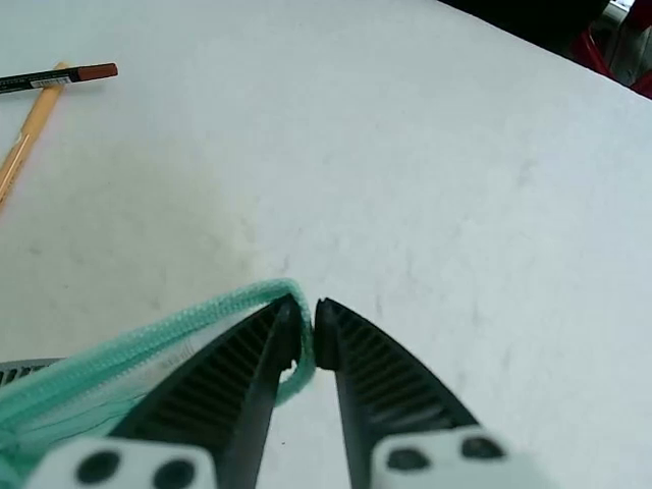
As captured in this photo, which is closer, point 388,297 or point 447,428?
point 447,428

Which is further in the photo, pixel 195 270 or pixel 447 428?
pixel 195 270

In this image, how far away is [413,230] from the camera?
0.344 metres

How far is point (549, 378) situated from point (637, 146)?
0.671 ft

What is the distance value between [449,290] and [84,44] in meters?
0.334

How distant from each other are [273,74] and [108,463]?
33.5 centimetres

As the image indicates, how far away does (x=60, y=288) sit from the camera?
0.311m

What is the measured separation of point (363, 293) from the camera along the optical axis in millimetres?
329

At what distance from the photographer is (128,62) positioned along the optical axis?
35.3 cm

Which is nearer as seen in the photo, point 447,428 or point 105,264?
point 447,428

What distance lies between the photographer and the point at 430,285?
13.20 inches

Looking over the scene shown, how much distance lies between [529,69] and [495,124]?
0.198 ft

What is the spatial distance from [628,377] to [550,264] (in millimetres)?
96

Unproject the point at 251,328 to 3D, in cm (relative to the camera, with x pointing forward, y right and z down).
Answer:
(12.2, -2.3, 2.2)

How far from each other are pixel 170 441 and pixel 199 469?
0.036 ft

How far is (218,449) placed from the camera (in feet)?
0.266

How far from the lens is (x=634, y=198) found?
36.5 centimetres

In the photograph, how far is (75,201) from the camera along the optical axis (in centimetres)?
32.5

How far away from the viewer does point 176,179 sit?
0.336 metres

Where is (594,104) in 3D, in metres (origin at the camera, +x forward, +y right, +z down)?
(0.381, 0.214, -0.116)

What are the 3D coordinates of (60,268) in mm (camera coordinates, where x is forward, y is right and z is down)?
(314, -187, 16)
